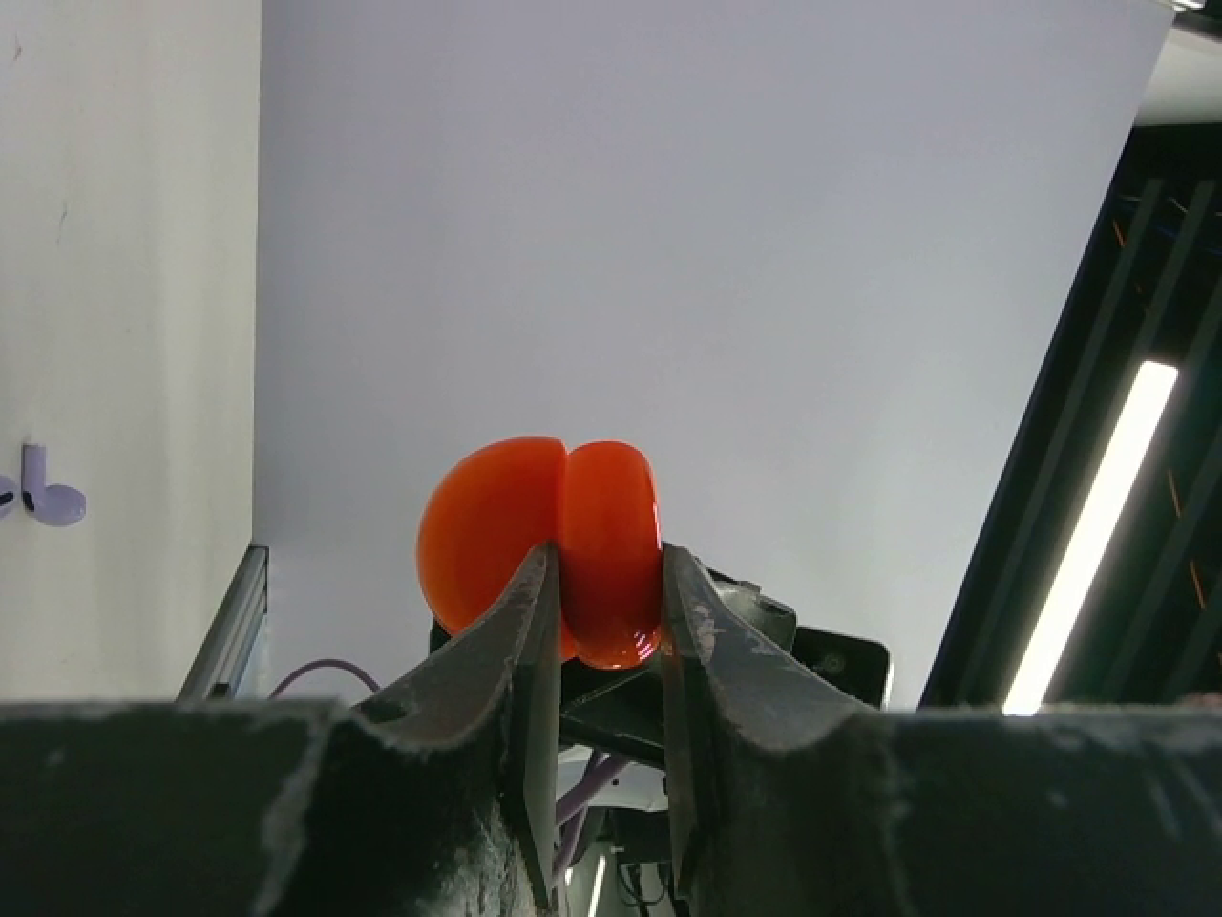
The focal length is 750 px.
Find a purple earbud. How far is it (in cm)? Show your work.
Pixel: (58, 505)
Edges: (22, 463), (72, 523)
Apparent size = √((72 − 22)² + (523 − 463)²) = 78 px
Real size ≈ 2.7 cm
Distance = focal length × real size / apparent size = 750 × 2.7 / 78 = 26.0 cm
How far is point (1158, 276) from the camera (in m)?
2.160
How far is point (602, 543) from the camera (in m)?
0.135
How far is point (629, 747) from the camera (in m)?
0.244
